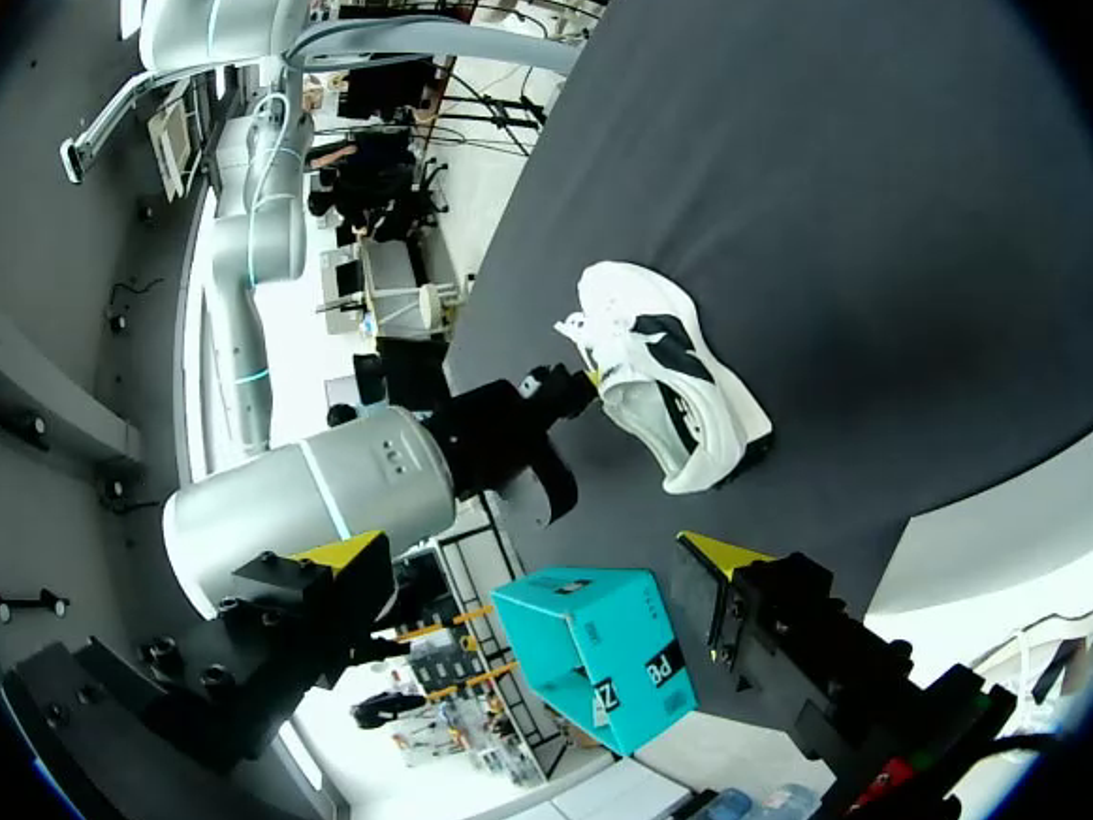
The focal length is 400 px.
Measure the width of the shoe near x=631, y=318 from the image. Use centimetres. Approx. 12.3 centimetres
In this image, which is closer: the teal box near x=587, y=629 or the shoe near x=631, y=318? The shoe
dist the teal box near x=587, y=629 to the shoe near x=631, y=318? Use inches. Approx. 16.0 inches
